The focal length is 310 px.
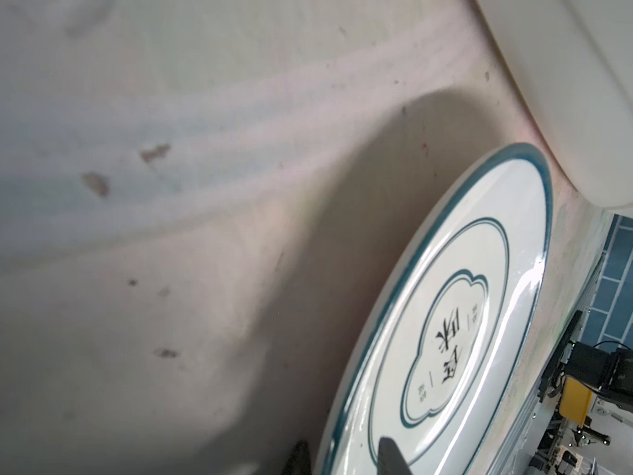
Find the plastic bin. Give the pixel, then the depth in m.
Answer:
(627, 94), 0.080 m

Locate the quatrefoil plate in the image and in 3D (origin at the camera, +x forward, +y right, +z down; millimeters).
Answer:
[461,308], at (130, 65, 30)

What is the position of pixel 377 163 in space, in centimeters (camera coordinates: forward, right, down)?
(7.8, 1.6, -1.7)

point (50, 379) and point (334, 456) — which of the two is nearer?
point (50, 379)

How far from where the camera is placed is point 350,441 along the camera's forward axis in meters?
0.088

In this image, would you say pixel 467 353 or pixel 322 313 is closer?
pixel 322 313

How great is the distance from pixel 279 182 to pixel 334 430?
0.053m

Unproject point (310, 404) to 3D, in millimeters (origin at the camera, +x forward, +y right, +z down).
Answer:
(85, -2, 46)

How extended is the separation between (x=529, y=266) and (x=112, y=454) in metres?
0.196

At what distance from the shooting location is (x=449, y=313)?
12.2 centimetres

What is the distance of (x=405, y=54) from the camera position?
0.254 ft

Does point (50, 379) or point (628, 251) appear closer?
point (50, 379)

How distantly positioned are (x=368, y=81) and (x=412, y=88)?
0.016m

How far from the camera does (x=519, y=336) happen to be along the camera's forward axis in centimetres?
18.7

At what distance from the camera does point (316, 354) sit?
3.23 inches

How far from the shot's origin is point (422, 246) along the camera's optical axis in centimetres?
7.3

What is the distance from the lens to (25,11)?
41mm

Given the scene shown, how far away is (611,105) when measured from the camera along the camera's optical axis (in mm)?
88

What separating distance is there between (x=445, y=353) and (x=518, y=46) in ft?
0.354

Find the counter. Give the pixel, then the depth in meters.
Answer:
[153,261], 0.053 meters
